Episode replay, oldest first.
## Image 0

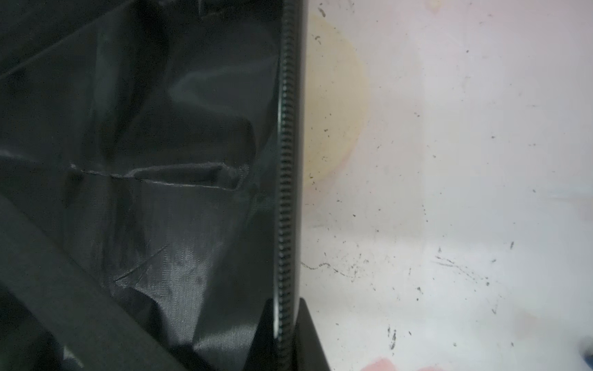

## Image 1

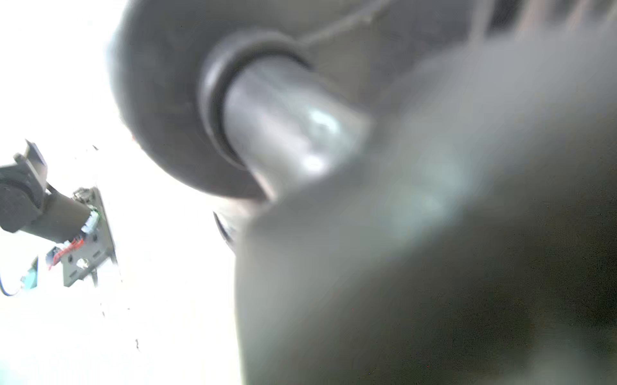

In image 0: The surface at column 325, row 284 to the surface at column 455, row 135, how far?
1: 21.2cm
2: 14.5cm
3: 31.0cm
2
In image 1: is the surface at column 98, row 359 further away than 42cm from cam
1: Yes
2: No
2
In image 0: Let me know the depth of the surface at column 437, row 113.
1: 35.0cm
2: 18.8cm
2
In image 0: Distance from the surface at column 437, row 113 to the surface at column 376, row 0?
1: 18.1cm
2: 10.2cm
2
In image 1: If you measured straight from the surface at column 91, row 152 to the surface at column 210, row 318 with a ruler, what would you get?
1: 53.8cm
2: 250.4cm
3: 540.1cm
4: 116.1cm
1
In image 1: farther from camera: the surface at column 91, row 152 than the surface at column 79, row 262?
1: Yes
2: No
1
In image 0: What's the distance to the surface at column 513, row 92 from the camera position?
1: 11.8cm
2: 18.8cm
2
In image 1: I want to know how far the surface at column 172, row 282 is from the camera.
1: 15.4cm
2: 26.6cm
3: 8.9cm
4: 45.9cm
2
